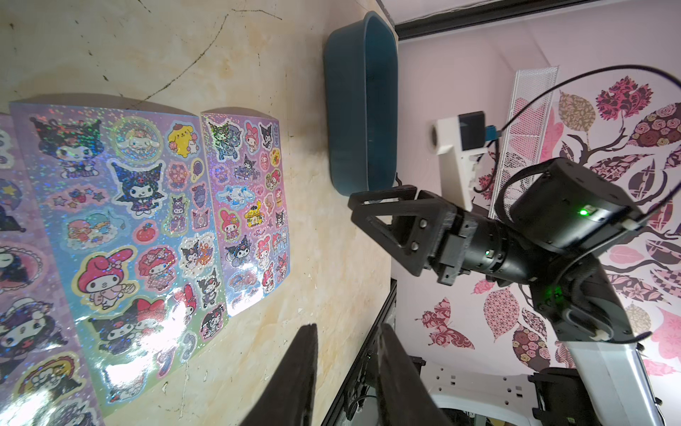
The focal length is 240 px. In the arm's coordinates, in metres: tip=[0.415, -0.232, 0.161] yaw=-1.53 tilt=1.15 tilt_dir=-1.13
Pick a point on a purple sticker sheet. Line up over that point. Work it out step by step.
Purple sticker sheet: at (242, 139)
Going straight down, the gripper lands at: (153, 277)
Error right in the picture ~ 0.071 m
Error up in the picture ~ 0.091 m
Picture right, in the arm's axes = (cos(yaw), sin(yaw)) = (cos(-1.53), sin(-1.53)) = (0.041, -0.999)
Picture up, in the arm's axes = (-sin(yaw), cos(yaw)) = (0.999, 0.041)
Move = error right * picture right + error up * picture up = 0.071 * (0.041, -0.999) + 0.091 * (0.999, 0.041) = (0.094, -0.067) m
Target = tip + move = (0.415, -0.232) + (0.094, -0.067) = (0.509, -0.299) m
Distance to move = sqrt(0.094**2 + (-0.067)**2) = 0.115 m
Already lined up (within 0.02 m)? 0.115 >= 0.02, so no
